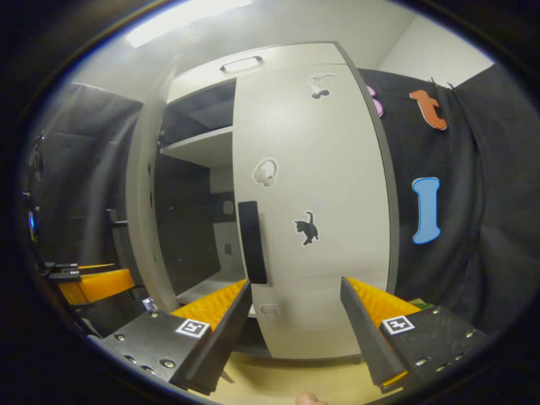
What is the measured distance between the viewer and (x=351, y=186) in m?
0.257

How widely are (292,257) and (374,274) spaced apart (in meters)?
0.147

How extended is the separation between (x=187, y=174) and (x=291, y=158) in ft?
1.428

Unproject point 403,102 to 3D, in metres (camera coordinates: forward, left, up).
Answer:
(0.525, -0.578, 0.529)

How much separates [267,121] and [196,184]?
0.424 meters

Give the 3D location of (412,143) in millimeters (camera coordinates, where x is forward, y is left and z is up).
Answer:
(517, -559, 281)

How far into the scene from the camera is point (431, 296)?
0.466 m

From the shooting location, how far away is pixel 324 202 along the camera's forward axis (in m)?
0.267

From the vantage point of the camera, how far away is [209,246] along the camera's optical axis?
25.76 inches

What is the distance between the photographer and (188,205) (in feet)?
1.889

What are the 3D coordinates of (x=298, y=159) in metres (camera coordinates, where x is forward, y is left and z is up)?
(0.280, -0.045, 0.079)

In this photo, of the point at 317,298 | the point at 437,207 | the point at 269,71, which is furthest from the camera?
the point at 437,207

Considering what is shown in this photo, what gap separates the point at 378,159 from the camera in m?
0.247

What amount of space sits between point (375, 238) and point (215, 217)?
57.3cm

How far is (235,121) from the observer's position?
319 mm

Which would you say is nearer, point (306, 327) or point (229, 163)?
point (306, 327)

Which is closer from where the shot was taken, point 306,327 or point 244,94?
point 306,327

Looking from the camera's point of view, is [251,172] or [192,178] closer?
[251,172]

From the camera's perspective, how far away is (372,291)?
0.110m

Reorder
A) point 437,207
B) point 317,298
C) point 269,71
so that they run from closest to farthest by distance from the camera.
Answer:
point 317,298 → point 269,71 → point 437,207

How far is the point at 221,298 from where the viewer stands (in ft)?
0.393

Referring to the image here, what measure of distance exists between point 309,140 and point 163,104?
45.7cm

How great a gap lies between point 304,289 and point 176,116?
649 mm
